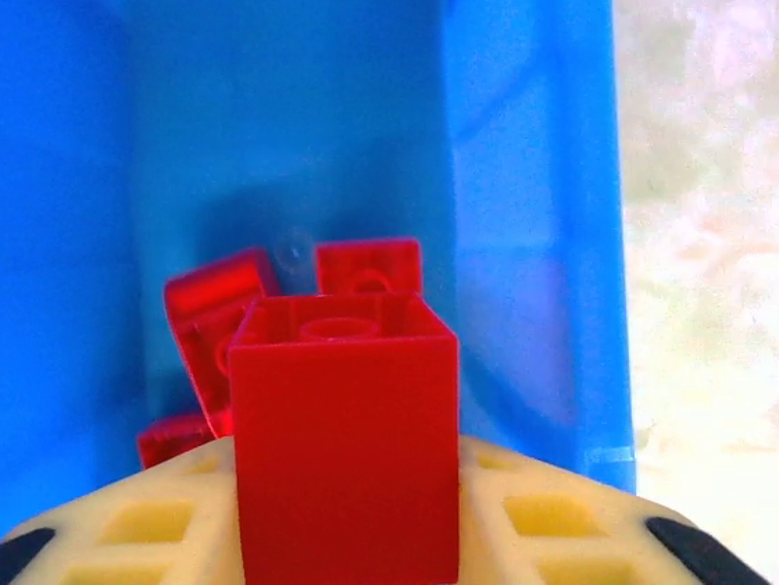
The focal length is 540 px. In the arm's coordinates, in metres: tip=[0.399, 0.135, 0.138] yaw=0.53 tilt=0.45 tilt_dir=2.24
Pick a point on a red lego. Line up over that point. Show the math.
Red lego: pixel (342, 434)
Going straight down, the gripper lands at: (348, 464)
Error right in the image ≈ 0.000 m
Error up in the image ≈ 0.013 m
Image right, in the arm's axes = (cos(yaw), sin(yaw)) = (cos(0.53), sin(0.53)) = (0.863, 0.506)
Image up, in the arm's axes = (-sin(yaw), cos(yaw)) = (-0.506, 0.863)
Move = error right × image right + error up × image up = 0.000 × (0.863, 0.506) + 0.013 × (-0.506, 0.863) = (-0.007, 0.011) m
Target = tip + move = (0.399, 0.135) + (-0.007, 0.011) = (0.392, 0.146) m
Distance to move = √((-0.007)² + 0.011²) = 0.013 m
Lined up to begin with (within 0.02 m)? 0.013 < 0.02, so yes
